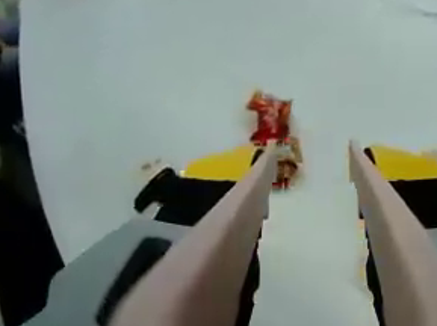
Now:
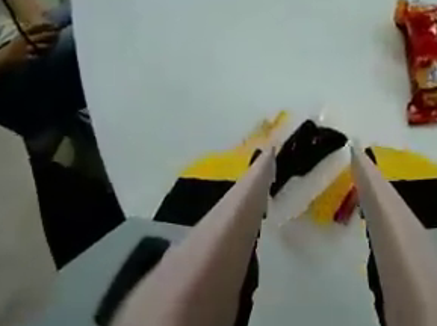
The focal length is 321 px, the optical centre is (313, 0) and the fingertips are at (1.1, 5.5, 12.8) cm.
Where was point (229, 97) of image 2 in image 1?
[127, 141]
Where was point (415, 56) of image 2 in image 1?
[256, 137]
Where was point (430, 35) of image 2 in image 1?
[266, 123]
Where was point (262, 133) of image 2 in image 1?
[143, 173]
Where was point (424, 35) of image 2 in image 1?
[263, 122]
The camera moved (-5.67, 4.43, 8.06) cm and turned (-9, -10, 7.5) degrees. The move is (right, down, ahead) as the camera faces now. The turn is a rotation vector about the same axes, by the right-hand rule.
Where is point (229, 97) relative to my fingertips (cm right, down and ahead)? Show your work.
Match in image 1: (127, 141)
Lens distortion: too large to triangulate
Depth by eye ≈ 24.3 cm
Right of the camera ≈ -6.8 cm
Down from the camera ≈ 7.8 cm
Offset = (right, down, depth) - fingertips = (-6.8, 7.8, 24.3) - (1.1, 5.5, 12.8) = (-7.9, 2.3, 11.5) cm
Between the fingers? no
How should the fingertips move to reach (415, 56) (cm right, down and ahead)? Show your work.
Match in image 1: (256, 137)
Lens distortion: too large to triangulate
Depth by eye ≈ 20.1 cm
Right of the camera ≈ 6.6 cm
Down from the camera ≈ 3.7 cm
Offset = (right, down, depth) - fingertips = (6.6, 3.7, 20.1) - (1.1, 5.5, 12.8) = (5.5, -1.8, 7.3) cm
Between the fingers? no
